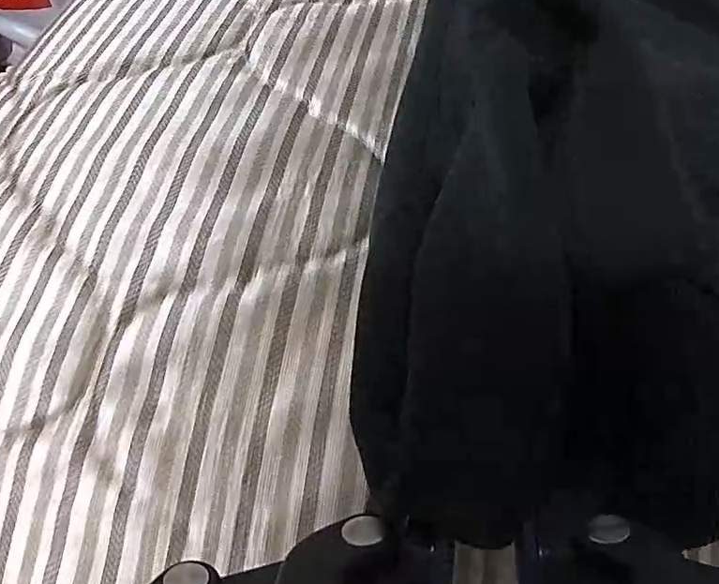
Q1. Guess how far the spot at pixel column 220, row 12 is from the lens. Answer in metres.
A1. 0.233 metres

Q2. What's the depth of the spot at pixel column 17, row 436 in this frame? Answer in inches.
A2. 5.4 inches

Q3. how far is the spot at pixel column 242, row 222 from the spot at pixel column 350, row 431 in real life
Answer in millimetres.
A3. 74 millimetres

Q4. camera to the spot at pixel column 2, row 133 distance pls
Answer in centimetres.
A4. 19.0 centimetres

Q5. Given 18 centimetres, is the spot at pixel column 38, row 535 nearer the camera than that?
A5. yep

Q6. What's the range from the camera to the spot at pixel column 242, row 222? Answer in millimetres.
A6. 179 millimetres

